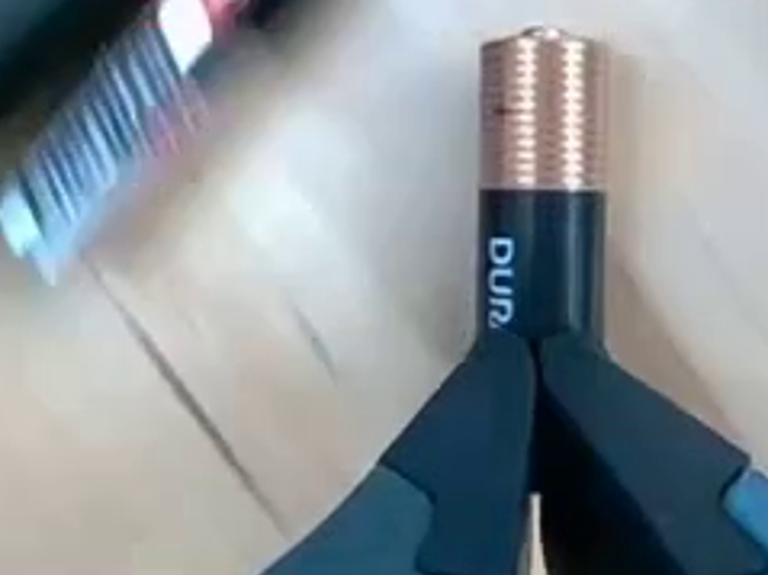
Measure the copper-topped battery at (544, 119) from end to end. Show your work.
Physical size ≈ 1.7 cm
Edge pixels: (544, 27), (544, 187)
Size in pixels = 187 - 27 = 160 px
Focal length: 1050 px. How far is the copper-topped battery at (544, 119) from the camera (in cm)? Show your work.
Distance from the camera = focal length · physical size / size in pixels = 1050 · 1.7 / 160 = 11.2 cm
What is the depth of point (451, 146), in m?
0.120
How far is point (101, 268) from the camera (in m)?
0.128
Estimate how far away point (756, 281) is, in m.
0.116
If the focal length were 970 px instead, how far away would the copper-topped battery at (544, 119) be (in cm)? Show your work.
Distance from the camera = focal length · physical size / size in pixels = 970 · 1.7 / 160 = 10.3 cm
